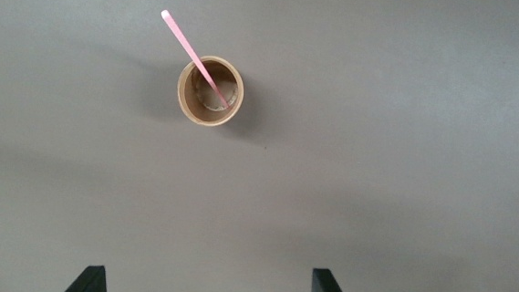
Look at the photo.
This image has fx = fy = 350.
Gripper-view vertical move to the tan cup:
up
the tan cup lateral side:
left
the tan cup distance along gripper axis:
38.9 cm
